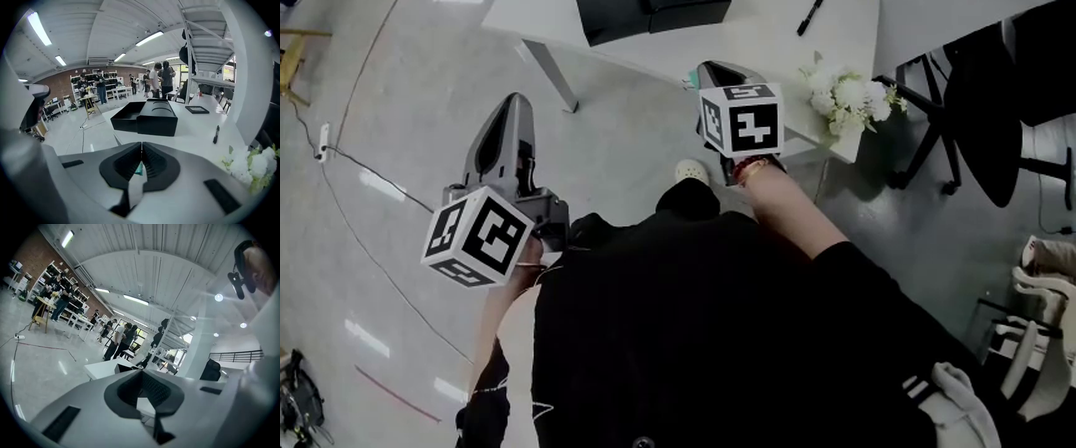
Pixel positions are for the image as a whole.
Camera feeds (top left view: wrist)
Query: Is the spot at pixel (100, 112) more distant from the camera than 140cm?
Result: Yep
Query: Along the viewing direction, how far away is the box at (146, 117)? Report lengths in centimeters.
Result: About 21.5cm
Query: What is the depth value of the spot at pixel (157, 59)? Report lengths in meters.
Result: About 3.915m
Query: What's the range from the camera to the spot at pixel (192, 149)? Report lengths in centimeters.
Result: About 15.8cm
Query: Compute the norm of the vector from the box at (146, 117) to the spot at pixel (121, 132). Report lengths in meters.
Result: About 0.131m
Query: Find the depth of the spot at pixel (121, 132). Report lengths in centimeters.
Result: About 26.1cm
